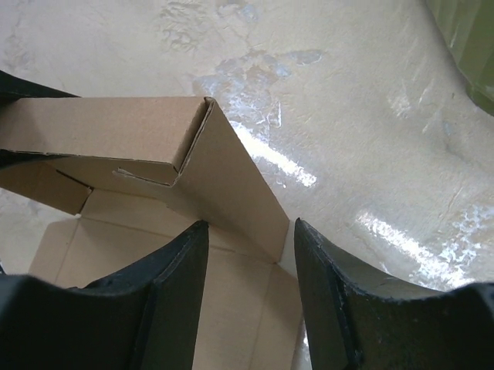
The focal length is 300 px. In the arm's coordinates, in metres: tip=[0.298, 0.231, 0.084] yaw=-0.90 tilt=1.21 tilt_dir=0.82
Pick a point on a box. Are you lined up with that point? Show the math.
Box: at (144, 167)
Spot straight below the gripper: (250, 226)
Offset right in the image ≈ -0.015 m
Offset up in the image ≈ 0.009 m
Image right, in the arm's axes = (cos(yaw), sin(yaw)) = (cos(-0.90), sin(-0.90)) = (0.622, -0.783)
Image up, in the arm's axes = (-sin(yaw), cos(yaw)) = (0.783, 0.622)
Move = offset right × image right + offset up × image up = -0.015 × (0.622, -0.783) + 0.009 × (0.783, 0.622) = (-0.002, 0.017) m
Goal = tip + move = (0.298, 0.231) + (-0.002, 0.017) = (0.296, 0.248) m
Distance to move = √((-0.002)² + 0.017²) = 0.017 m
Lined up (within 0.02 m)? 0.017 < 0.02, so yes
